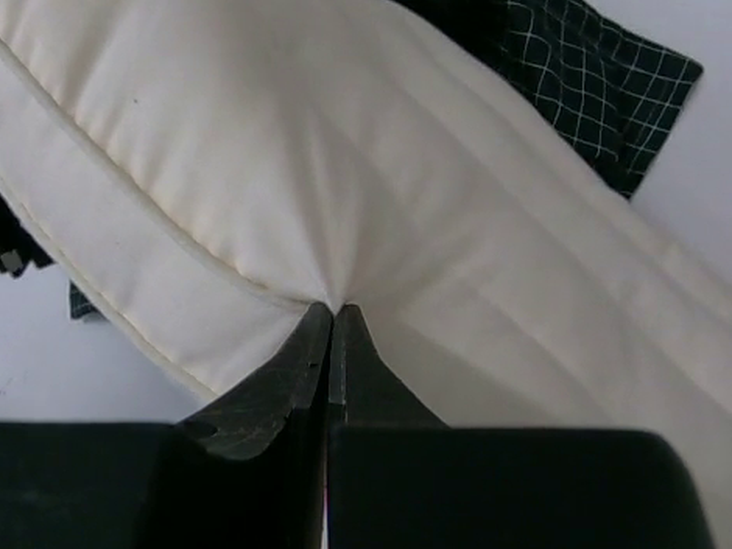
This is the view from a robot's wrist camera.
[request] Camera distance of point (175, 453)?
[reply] 3.5 centimetres.
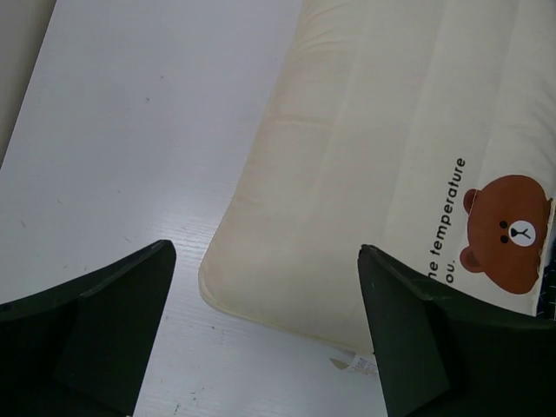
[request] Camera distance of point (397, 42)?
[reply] 31.4 centimetres.
